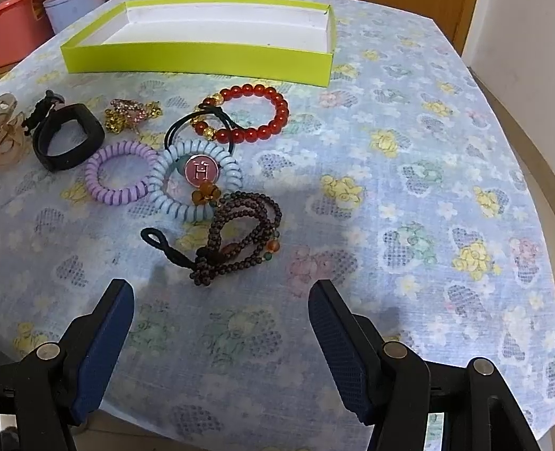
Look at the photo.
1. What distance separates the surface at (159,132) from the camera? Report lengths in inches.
Its depth is about 8.5 inches.
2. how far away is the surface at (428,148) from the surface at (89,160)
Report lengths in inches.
The distance is about 9.6 inches.
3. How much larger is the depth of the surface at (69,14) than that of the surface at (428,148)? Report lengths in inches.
Something like 15.2 inches.
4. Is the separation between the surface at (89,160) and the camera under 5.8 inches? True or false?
false
